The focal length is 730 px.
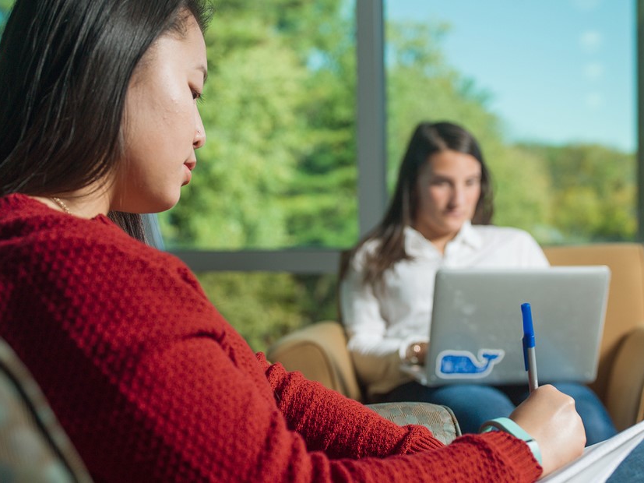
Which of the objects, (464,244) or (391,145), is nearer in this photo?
(464,244)

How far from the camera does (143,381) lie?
0.61 metres

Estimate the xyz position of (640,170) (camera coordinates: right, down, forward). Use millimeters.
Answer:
(1306, -292, 3007)

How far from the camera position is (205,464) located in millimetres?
612

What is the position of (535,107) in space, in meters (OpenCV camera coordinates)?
(0.89, -0.56, 3.07)

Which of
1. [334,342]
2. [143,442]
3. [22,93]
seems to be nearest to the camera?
[143,442]

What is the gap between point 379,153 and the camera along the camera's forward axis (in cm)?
310

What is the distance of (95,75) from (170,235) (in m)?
2.79

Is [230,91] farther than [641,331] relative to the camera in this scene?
Yes

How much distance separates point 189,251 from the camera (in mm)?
3248

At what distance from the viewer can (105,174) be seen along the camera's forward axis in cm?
81

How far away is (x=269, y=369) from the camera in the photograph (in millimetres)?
1067

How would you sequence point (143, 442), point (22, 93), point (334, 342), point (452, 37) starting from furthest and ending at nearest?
point (452, 37), point (334, 342), point (22, 93), point (143, 442)

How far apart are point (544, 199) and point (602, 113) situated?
0.42m

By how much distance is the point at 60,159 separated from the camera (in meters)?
0.77

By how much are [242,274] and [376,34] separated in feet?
4.17

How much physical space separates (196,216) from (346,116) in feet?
2.86

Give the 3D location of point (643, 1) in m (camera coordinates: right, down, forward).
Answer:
(1.29, -0.96, 2.94)

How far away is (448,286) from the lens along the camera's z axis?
174 cm

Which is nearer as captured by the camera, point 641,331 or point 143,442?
point 143,442

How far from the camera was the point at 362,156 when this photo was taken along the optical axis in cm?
310

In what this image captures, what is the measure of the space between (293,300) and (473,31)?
4.76ft

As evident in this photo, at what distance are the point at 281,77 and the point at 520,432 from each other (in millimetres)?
2858
